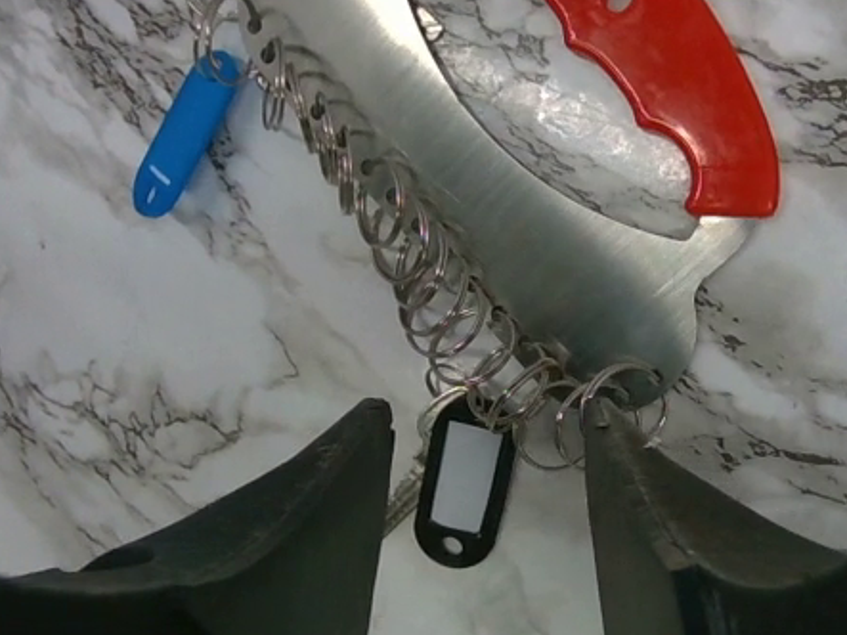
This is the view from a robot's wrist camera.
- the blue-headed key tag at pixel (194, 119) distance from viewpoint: 7.7in
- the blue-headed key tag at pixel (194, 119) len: 1.9in
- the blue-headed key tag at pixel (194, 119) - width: 0.5in
